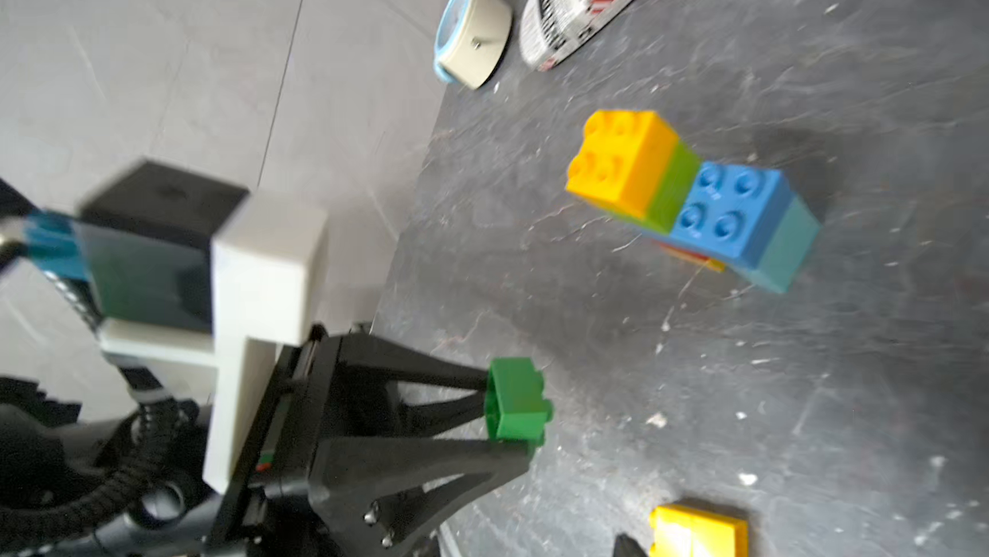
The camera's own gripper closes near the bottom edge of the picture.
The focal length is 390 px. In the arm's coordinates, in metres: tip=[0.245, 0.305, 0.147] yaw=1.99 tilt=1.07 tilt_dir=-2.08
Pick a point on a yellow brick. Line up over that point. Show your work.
Yellow brick: pixel (620, 162)
Going straight down, the gripper lands at: (738, 515)
Offset right in the picture ≈ 0.012 m (measured parallel to the ground, though from here the point appears left of the landing spot)
Offset up in the picture ≈ 0.122 m
Picture right, in the arm's axes = (cos(yaw), sin(yaw)) = (cos(1.99), sin(1.99)) = (-0.407, 0.913)
Picture up, in the arm's axes = (-sin(yaw), cos(yaw)) = (-0.913, -0.407)
Move = offset right × picture right + offset up × picture up = 0.012 × (-0.407, 0.913) + 0.122 × (-0.913, -0.407) = (-0.116, -0.039) m
Goal = tip + move = (0.245, 0.305) + (-0.116, -0.039) = (0.129, 0.266) m
Length of the move = √((-0.116)² + (-0.039)²) = 0.122 m
Lined up to begin with (within 0.02 m)? 0.122 ≥ 0.02, so no
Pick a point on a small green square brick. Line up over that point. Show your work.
Small green square brick: pixel (517, 408)
Going straight down, the gripper lands at: (738, 515)
Offset right in the picture ≈ -0.045 m
Offset up in the picture ≈ 0.041 m
Picture right, in the arm's axes = (cos(yaw), sin(yaw)) = (cos(1.99), sin(1.99)) = (-0.407, 0.913)
Picture up, in the arm's axes = (-sin(yaw), cos(yaw)) = (-0.913, -0.407)
Move = offset right × picture right + offset up × picture up = -0.045 × (-0.407, 0.913) + 0.041 × (-0.913, -0.407) = (-0.019, -0.058) m
Goal = tip + move = (0.245, 0.305) + (-0.019, -0.058) = (0.226, 0.247) m
Length of the move = √((-0.019)² + (-0.058)²) = 0.061 m
Lined up to begin with (within 0.02 m)? 0.061 ≥ 0.02, so no
